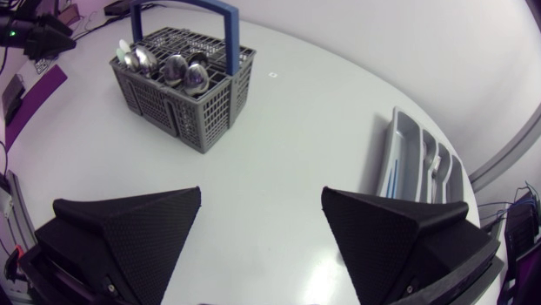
- the surface at (106,69)-the surface at (197,70) closer to camera: the surface at (197,70)
- the surface at (319,10)-the drawer organizer located at (410,169) closer to camera: the drawer organizer located at (410,169)
- the surface at (306,267)-the surface at (144,65) closer to camera: the surface at (144,65)
- true distance the surface at (106,69) to the drawer organizer located at (410,169): 805 mm
- the surface at (318,161) depth estimate: 341 mm
- the surface at (280,116) z-depth: 382 mm
- the surface at (144,65) / the surface at (197,70) distance: 86 mm
